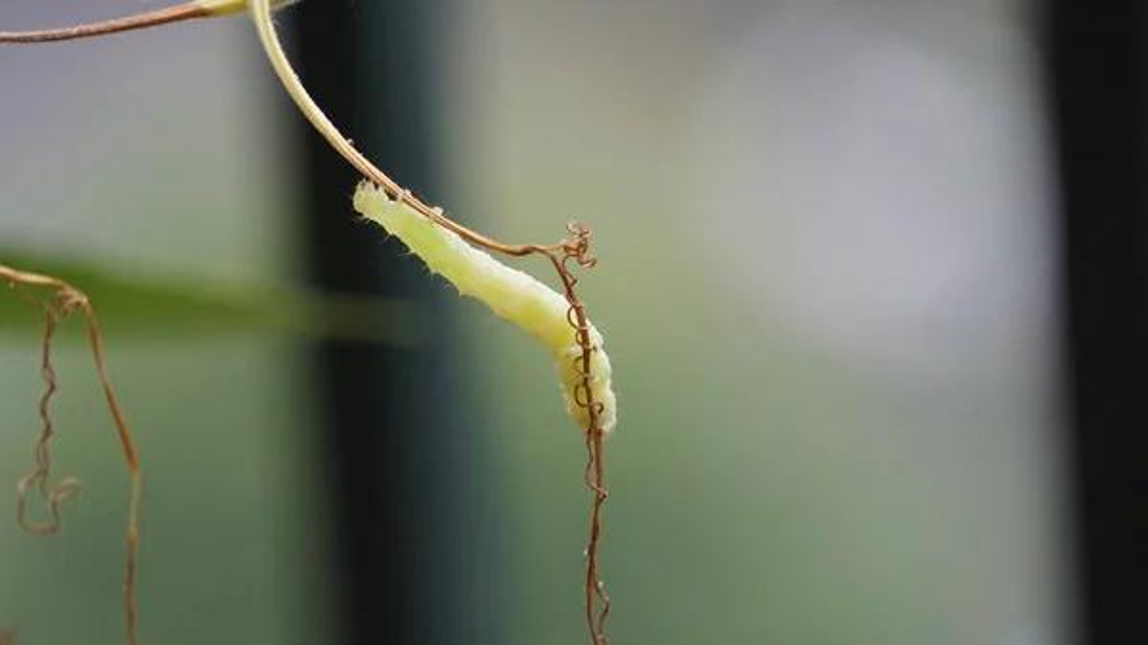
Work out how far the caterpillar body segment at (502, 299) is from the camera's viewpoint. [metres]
Depth: 0.116 metres.
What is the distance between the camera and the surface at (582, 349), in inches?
I'd estimate 4.5 inches.
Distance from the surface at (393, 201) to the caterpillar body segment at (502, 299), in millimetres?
10 millimetres
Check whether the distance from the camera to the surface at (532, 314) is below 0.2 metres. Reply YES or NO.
YES
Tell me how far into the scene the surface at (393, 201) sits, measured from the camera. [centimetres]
About 11.5 centimetres.
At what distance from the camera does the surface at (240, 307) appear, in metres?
The camera is 0.136 metres from the surface at (240, 307).
